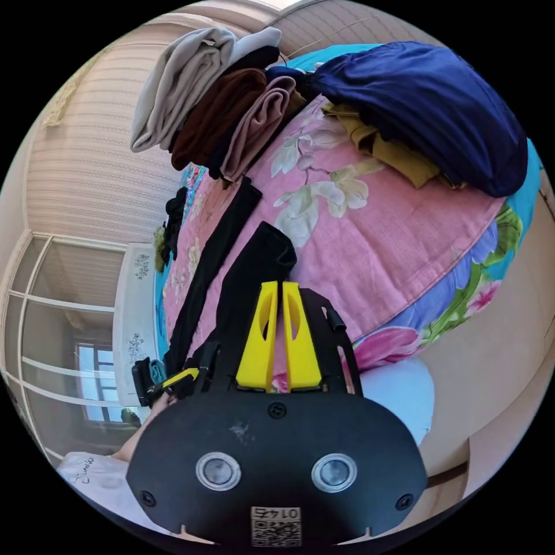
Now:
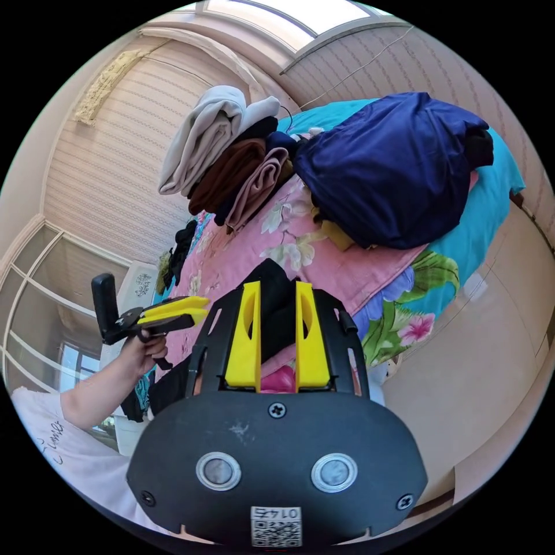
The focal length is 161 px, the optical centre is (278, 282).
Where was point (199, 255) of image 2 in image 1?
[194, 222]
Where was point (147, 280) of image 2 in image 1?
[146, 260]
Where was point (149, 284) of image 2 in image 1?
[148, 263]
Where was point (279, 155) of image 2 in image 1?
[284, 85]
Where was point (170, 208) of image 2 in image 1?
[157, 181]
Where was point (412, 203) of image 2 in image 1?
moved
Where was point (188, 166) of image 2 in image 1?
[166, 109]
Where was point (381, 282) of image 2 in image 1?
[472, 237]
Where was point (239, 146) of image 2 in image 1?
[232, 76]
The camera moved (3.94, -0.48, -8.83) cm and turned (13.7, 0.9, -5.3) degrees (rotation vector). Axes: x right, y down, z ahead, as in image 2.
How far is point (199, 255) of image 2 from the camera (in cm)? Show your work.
In image 1: (194, 222)
Lens distortion: too large to triangulate
Estimated depth ≈ 70.7 cm
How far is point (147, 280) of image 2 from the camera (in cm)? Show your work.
In image 1: (146, 260)
Lens distortion: too large to triangulate
Estimated depth ≈ 170.8 cm
